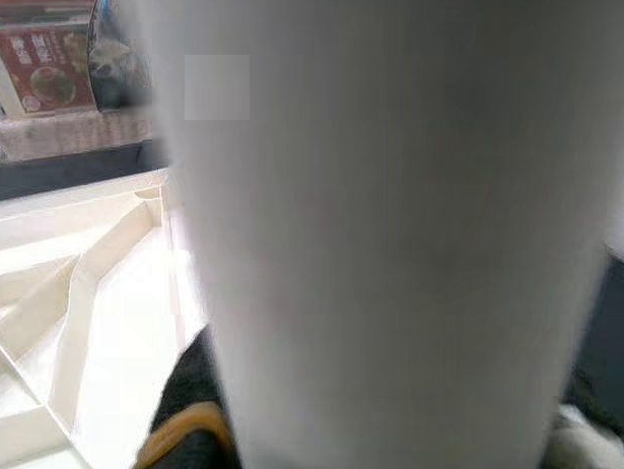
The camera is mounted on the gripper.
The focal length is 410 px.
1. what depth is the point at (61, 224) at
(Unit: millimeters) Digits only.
423
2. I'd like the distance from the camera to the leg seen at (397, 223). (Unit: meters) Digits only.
0.044
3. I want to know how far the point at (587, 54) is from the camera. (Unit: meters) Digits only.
0.037
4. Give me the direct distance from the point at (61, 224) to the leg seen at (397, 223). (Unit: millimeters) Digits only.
465
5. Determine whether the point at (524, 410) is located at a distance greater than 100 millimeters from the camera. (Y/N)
N
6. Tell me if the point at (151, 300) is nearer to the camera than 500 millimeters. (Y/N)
Y
